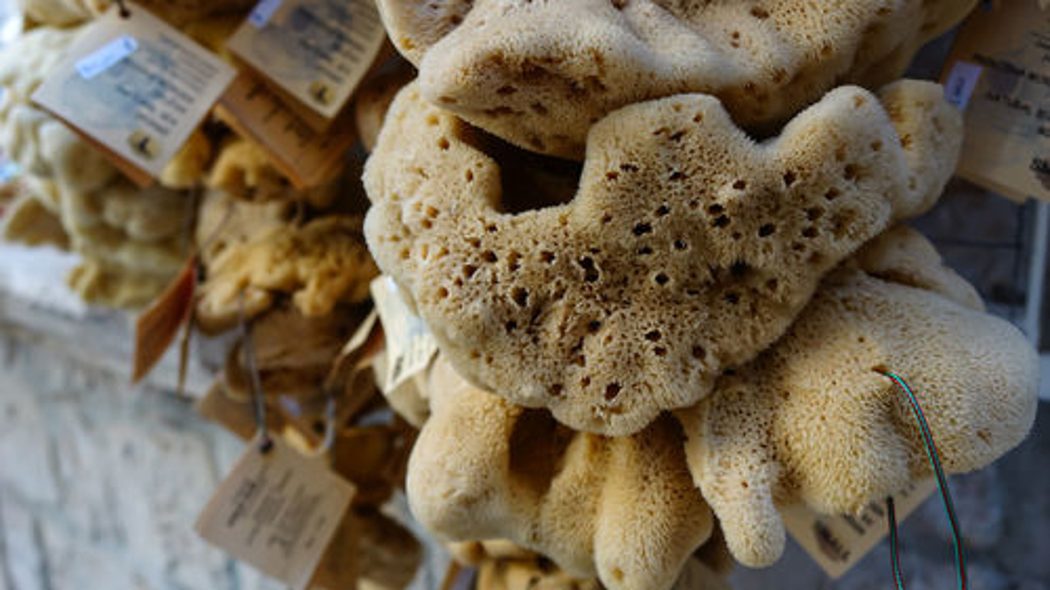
(1) The cardboard tag at pixel (276,513) — how wide is it in reality?
a. 3.8 in b. 1.7 in c. 2.5 in d. 1.1 in
Solution: c
(2) Does the large beige sponge at pixel (643,242) or the cardboard tag at pixel (276,513) sit farther from the camera?
a. the large beige sponge b. the cardboard tag
Solution: b
(3) real length of the large beige sponge at pixel (643,242)?
a. 0.7 in b. 6.2 in c. 3.0 in d. 1.5 in
Solution: b
